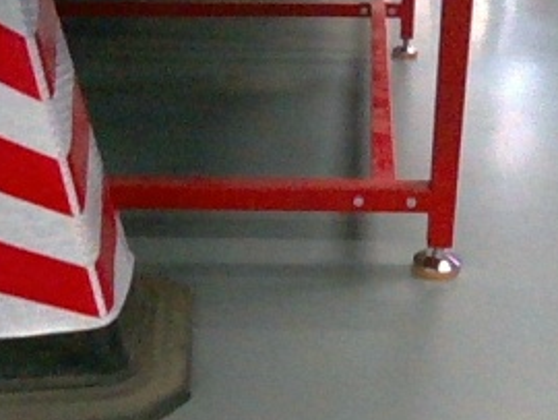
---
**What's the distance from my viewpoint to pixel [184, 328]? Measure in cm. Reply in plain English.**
The camera is 114.3 centimetres from pixel [184, 328].

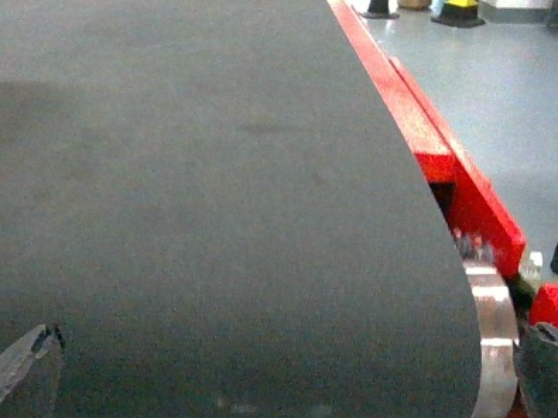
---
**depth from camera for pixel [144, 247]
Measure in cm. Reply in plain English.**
29.3 centimetres, roughly.

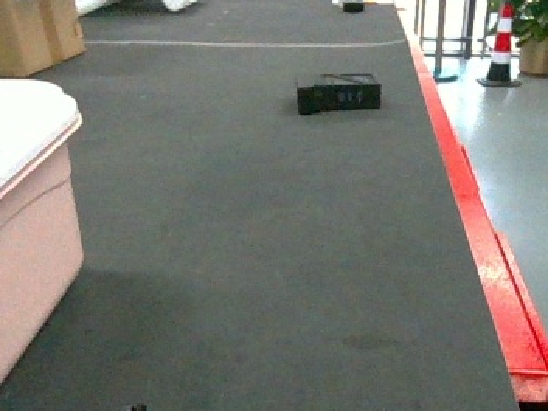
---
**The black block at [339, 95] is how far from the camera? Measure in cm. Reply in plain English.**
100.8 centimetres from the camera.

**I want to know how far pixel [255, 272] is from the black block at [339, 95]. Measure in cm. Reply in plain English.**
approx 52.0 centimetres

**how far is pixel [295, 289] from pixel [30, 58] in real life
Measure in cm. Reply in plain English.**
Roughly 96.6 centimetres.

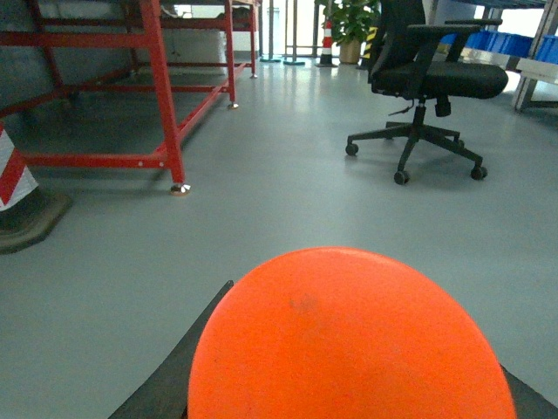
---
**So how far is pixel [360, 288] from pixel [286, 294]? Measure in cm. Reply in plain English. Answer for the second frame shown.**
Around 3.7 centimetres, point to point.

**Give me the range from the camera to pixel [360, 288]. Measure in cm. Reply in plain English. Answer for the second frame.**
Approximately 28.2 centimetres.

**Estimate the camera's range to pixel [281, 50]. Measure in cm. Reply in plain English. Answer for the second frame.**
I'd estimate 61.7 centimetres.

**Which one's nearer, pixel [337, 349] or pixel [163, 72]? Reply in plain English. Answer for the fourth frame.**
Pixel [337, 349], I think.

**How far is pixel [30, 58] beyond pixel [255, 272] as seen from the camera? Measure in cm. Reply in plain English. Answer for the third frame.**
73.0 centimetres behind.

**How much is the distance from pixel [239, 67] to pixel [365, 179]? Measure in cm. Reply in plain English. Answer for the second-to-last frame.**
It's about 64.5 centimetres.

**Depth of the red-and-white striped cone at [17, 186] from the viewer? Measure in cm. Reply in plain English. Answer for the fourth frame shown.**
Estimated at 113.1 centimetres.

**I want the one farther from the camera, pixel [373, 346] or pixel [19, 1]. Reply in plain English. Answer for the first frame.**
pixel [373, 346]

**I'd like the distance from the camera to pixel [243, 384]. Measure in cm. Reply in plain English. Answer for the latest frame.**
I'd estimate 6.5 centimetres.

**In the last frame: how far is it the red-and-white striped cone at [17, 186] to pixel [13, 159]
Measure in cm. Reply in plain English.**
Looks like 9.2 centimetres.

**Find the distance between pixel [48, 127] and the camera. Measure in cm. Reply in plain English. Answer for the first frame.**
About 94.0 centimetres from the camera.

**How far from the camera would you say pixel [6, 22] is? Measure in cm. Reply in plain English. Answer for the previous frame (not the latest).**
About 123.3 centimetres from the camera.

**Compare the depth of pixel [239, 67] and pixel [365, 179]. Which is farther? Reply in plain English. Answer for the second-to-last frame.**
The farther one is pixel [239, 67].

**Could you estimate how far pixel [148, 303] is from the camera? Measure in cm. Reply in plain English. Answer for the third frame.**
52.1 centimetres from the camera.

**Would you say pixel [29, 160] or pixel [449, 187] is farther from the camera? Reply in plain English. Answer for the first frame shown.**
Pixel [449, 187] is more distant.

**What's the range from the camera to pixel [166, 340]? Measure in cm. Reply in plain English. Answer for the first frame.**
Around 111.2 centimetres.

